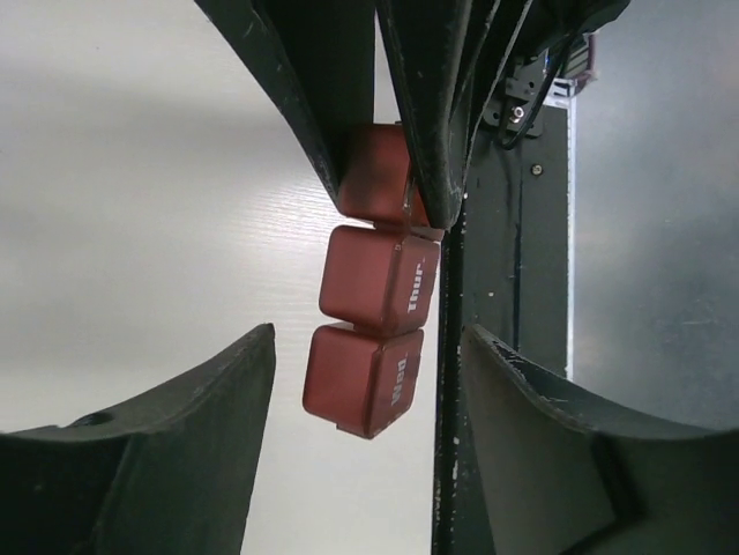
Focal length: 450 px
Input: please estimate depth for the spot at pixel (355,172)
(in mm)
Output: 127 mm.
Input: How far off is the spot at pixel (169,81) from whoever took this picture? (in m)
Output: 0.314 m.
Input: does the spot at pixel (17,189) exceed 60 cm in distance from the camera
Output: No.
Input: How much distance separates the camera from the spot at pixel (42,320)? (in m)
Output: 0.278 m.
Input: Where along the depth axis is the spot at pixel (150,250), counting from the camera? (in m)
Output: 0.304 m.
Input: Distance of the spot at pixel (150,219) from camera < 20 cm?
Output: No.
